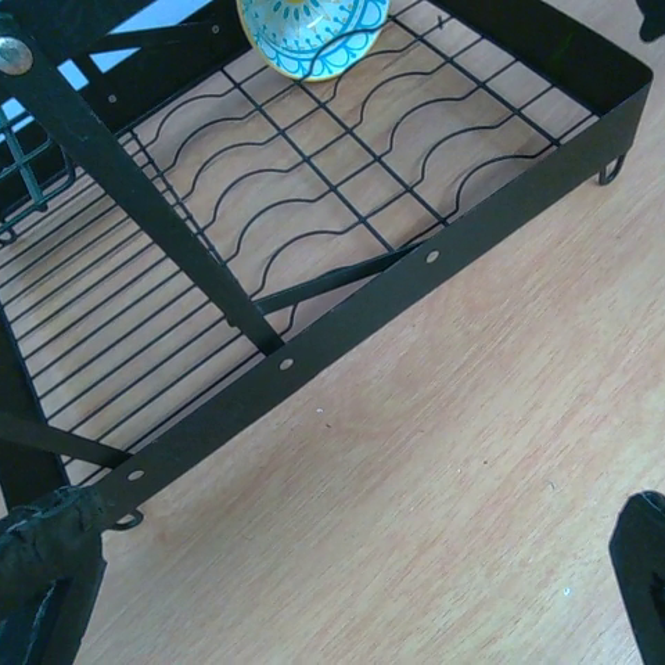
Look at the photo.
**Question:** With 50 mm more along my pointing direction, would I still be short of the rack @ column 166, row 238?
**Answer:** Yes.

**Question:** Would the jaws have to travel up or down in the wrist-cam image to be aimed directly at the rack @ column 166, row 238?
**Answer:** Up.

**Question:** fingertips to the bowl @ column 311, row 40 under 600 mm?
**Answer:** Yes.

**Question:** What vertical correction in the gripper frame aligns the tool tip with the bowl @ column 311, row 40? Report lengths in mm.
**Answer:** 90 mm up.

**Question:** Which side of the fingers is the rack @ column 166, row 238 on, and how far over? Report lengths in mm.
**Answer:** 64 mm to the left.

